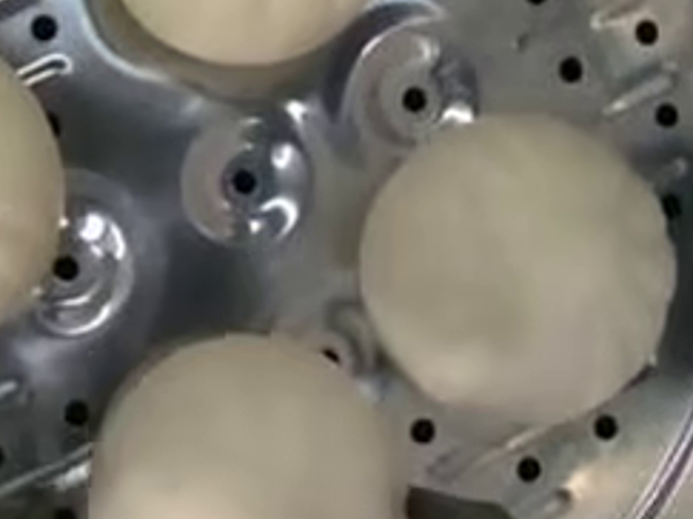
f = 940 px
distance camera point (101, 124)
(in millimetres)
237

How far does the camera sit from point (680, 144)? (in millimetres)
275

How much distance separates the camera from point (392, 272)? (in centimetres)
23.2

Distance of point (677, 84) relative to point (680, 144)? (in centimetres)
1.6

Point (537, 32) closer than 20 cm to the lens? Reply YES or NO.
NO

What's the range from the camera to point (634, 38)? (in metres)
0.273

